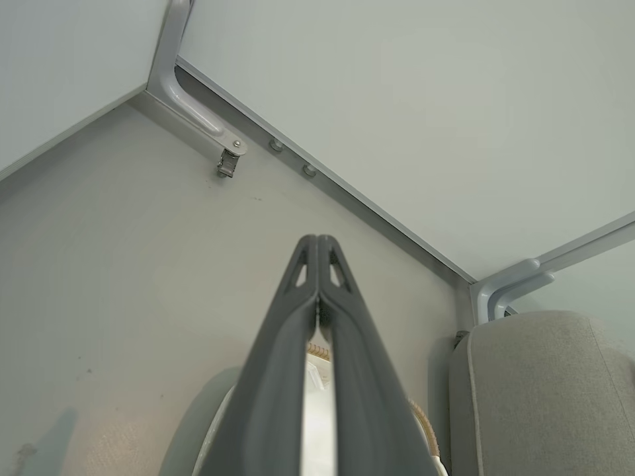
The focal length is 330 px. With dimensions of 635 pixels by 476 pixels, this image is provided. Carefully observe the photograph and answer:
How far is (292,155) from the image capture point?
28.94 inches

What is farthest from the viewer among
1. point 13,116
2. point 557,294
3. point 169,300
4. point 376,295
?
point 557,294

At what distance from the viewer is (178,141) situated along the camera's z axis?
0.551 metres

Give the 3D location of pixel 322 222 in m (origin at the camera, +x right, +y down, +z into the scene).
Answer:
(0.011, -0.033, 0.688)

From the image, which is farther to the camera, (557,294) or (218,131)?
(557,294)

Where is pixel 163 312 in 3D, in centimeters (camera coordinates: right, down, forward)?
(-19.6, 9.5, 41.1)

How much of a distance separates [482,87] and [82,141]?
63.6cm

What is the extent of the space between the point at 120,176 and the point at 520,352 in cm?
69.0

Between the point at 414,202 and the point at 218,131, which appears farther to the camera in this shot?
the point at 414,202

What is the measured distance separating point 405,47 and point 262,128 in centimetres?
32.8

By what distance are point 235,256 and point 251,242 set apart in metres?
0.042

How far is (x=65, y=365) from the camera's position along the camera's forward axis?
0.324 meters

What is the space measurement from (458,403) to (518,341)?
15.6cm

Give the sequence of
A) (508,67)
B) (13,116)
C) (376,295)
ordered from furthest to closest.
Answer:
(376,295) > (508,67) > (13,116)

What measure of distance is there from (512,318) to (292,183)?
496 millimetres

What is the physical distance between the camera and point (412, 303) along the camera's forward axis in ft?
2.457

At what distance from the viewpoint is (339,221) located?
72.6 cm

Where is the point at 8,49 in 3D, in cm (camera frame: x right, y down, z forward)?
(-26.2, -16.0, 25.1)

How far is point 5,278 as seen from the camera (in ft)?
1.054

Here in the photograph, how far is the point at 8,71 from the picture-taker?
10.37 inches

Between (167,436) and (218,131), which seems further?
(218,131)

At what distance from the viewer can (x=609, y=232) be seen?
68.8 centimetres

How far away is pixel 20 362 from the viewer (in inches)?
11.86
